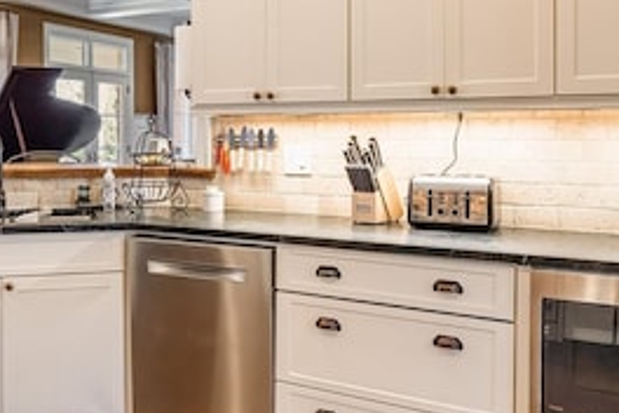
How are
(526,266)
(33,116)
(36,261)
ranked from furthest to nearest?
(33,116)
(36,261)
(526,266)

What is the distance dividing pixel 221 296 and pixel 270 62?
947mm

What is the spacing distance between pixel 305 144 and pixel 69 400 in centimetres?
144

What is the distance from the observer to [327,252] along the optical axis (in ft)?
8.31

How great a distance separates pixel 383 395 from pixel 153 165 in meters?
1.59

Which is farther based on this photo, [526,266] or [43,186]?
[43,186]

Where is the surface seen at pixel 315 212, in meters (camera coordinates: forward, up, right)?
(3.21, -0.02, 0.01)

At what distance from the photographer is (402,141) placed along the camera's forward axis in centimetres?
305

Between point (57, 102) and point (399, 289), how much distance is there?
10.2 ft

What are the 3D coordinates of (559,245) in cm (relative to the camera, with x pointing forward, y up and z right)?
(244, -11, 76)

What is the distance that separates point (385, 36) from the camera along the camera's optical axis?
2712 mm

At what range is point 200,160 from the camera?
3427 millimetres

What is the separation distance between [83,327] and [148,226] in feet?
1.57

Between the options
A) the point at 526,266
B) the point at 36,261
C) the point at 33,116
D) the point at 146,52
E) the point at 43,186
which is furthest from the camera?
the point at 146,52

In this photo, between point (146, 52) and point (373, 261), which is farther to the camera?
point (146, 52)

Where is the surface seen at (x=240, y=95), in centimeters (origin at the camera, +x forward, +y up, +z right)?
(297, 46, -29)

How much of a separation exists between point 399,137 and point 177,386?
133 centimetres

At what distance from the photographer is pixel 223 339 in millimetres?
2704

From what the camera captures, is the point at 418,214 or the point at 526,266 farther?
the point at 418,214

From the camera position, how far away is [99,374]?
9.38 feet

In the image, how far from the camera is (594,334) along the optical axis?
2.22 meters

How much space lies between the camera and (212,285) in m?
2.70

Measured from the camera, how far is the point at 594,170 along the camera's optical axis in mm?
2773
